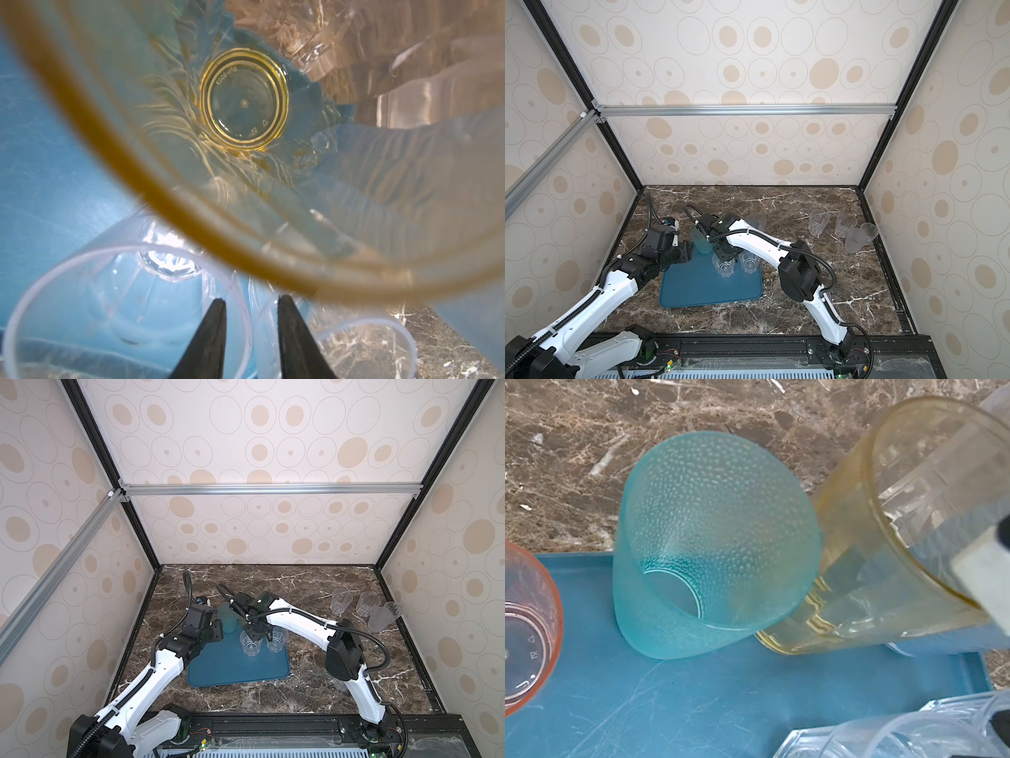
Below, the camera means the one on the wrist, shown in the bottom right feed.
depth to the teal-blue tray at pixel (630, 726):
8.8 inches.
pixel (975, 607) camera range:
6.1 inches.
depth of pixel (580, 413):
10.8 inches.
pixel (971, 392) observed depth:
17.5 inches.
pixel (608, 411) distance to camera:
11.1 inches.
pixel (578, 723) depth:
8.3 inches.
the teal-blue tray at pixel (630, 726) → pixel (520, 484) length:
6.4 inches.
